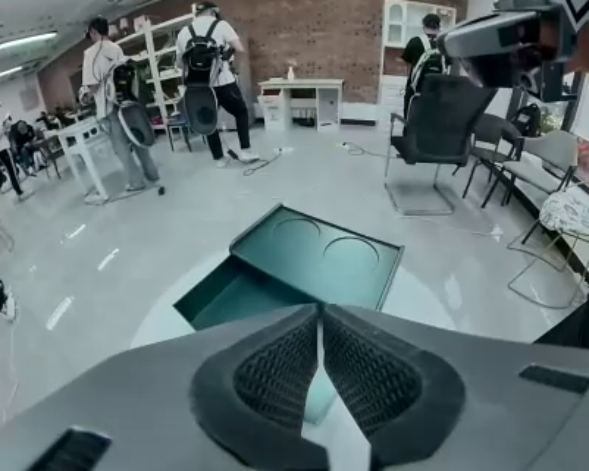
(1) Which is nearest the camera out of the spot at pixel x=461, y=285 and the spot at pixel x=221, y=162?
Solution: the spot at pixel x=461, y=285
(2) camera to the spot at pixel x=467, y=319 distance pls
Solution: around 1.1 m
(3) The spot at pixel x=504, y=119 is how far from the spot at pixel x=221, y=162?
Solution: around 3.6 m
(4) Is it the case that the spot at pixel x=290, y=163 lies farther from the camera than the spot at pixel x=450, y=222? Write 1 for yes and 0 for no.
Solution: 1
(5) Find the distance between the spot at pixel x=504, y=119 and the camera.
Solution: around 1.6 m
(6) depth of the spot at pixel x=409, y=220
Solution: around 1.8 m
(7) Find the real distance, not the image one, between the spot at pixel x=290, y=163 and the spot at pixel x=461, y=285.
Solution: around 2.4 m
